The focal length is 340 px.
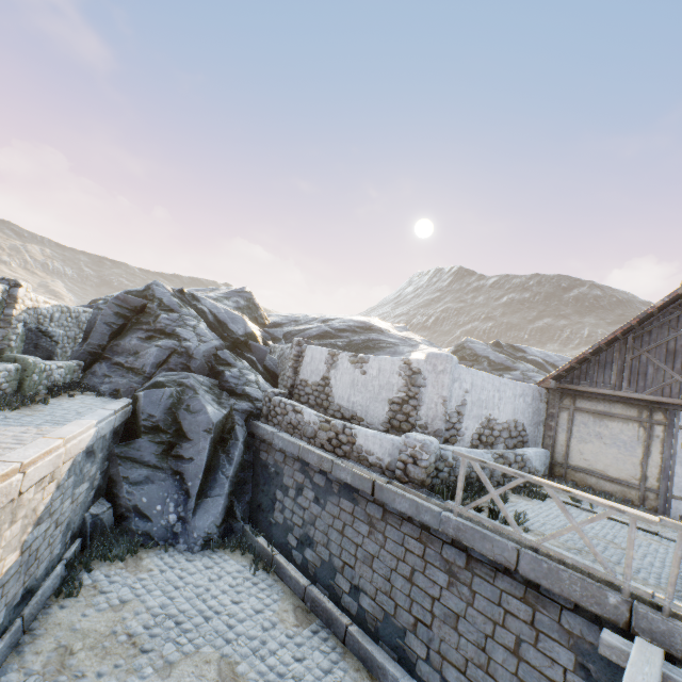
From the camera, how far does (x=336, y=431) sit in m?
9.57

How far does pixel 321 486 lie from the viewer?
923 centimetres

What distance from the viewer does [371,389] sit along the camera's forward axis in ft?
33.3

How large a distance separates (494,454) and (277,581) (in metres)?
6.58

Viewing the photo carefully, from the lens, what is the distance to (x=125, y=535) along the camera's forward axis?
918cm

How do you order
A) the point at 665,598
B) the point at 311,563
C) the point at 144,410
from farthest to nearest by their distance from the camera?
the point at 144,410
the point at 311,563
the point at 665,598

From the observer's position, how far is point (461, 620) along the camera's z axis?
6.00 metres

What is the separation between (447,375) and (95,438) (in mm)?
8660

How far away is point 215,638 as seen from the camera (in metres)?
6.75

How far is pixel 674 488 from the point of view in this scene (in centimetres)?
870

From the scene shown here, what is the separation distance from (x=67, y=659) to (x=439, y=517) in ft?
22.7

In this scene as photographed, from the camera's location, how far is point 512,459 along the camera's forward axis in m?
9.55

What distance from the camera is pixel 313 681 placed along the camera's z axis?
6.21 metres

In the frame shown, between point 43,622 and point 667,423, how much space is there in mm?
14770

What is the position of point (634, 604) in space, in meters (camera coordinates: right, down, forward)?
(3.90, 3.51, 4.54)

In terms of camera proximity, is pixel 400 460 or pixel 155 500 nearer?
pixel 400 460

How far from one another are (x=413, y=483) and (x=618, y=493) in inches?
255

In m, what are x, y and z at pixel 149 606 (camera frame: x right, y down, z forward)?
(-4.07, 5.65, 7.25)

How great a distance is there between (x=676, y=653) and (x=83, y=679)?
8583mm

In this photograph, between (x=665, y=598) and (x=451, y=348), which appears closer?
(x=665, y=598)

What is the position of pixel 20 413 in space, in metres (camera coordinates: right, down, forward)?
(-7.59, 1.73, 8.08)

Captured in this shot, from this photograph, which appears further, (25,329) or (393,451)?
(25,329)

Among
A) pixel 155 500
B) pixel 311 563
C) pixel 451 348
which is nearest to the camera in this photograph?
pixel 311 563
